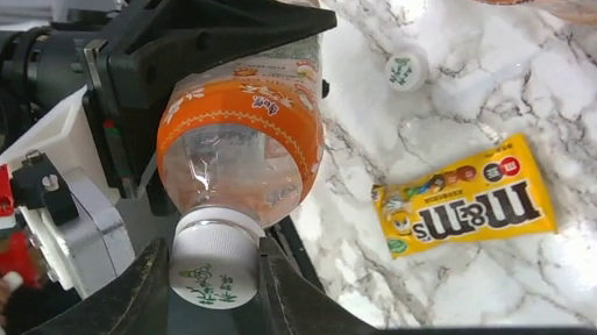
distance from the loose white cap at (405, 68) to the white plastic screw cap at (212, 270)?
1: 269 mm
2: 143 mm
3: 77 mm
1: 269 mm
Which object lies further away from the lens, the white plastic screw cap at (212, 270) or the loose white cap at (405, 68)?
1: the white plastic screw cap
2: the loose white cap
2: the loose white cap
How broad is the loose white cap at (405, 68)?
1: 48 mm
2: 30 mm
2: 30 mm
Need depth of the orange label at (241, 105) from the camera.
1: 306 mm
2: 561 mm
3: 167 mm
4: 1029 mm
3: 167 mm
